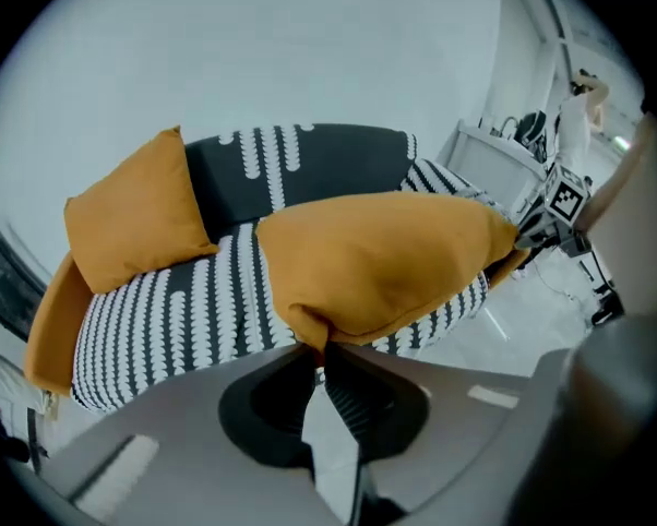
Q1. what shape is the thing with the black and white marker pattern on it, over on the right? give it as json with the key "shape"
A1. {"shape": "cube"}

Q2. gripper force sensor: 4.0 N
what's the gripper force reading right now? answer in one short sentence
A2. the gripper force reads 4.0 N.

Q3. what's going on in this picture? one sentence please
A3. a gripper is holding a mustard yellow cushion over a small couch with a black and white patterned cover, with another yellow cushion sitting on its left side.

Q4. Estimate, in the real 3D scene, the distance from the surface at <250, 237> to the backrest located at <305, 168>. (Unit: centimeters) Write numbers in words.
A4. thirty-one centimetres

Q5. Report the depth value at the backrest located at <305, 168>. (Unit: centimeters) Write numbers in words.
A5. fifty-four centimetres

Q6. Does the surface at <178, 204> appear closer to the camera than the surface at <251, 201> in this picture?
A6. yes

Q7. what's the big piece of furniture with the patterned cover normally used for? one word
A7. sitting

